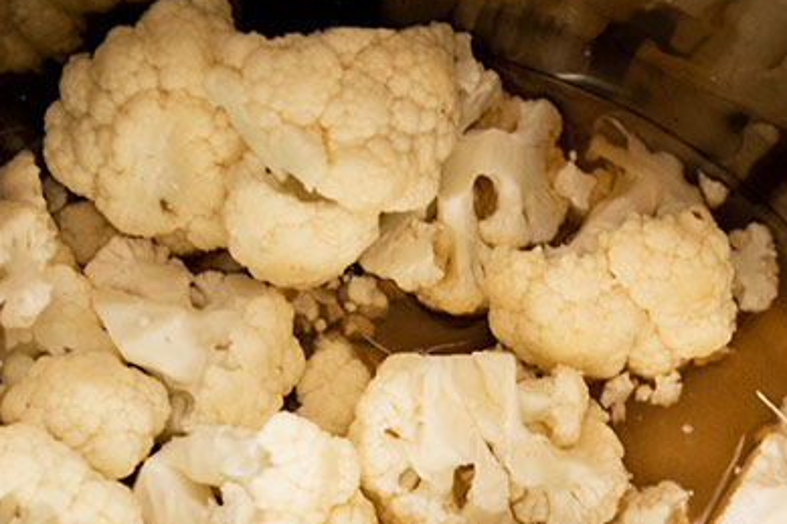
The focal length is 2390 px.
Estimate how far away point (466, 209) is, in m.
0.403
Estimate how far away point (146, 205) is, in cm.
39.2
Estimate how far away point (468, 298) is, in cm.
40.6
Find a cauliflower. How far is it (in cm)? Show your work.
Pixel: (259, 132)
Edges: (45, 136), (458, 132)
Apparent size = √((458 − 45)² + (136 − 132)²) = 413 px
Real size ≈ 6.6 cm
Depth = focal length × real size / apparent size = 2390 × 6.6 / 413 = 38.2 cm
